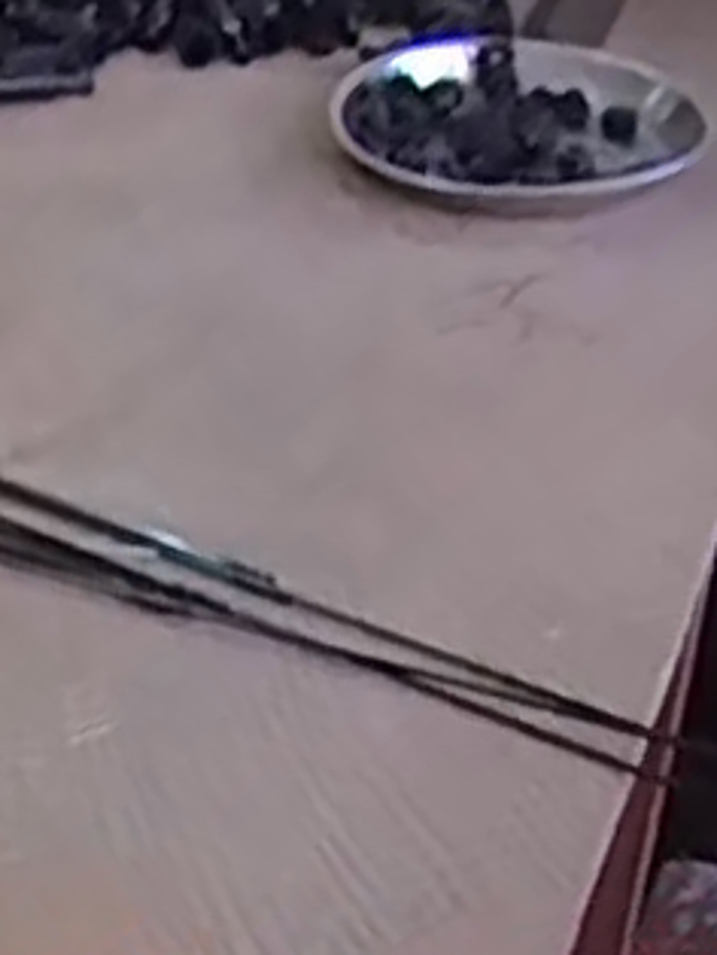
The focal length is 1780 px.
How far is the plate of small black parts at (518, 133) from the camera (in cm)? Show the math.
Edge pixels: (329, 113), (709, 134)
Physical size ≈ 19.9 cm
Size in the image = sqrt((709 - 329)^2 + (134 - 113)^2) = 381 px
Distance = focal length * physical size / size in the image = 1780 * 19.9 / 381 = 93.0 cm
